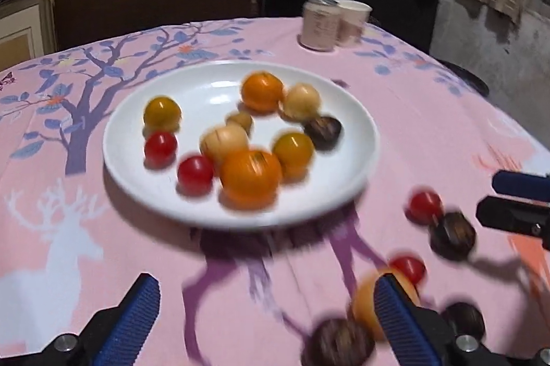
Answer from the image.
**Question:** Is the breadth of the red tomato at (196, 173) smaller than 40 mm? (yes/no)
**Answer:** yes

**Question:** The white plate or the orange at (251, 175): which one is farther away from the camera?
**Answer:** Comparing how far the white plate and the orange at (251, 175) are from the camera, the farther is the white plate.

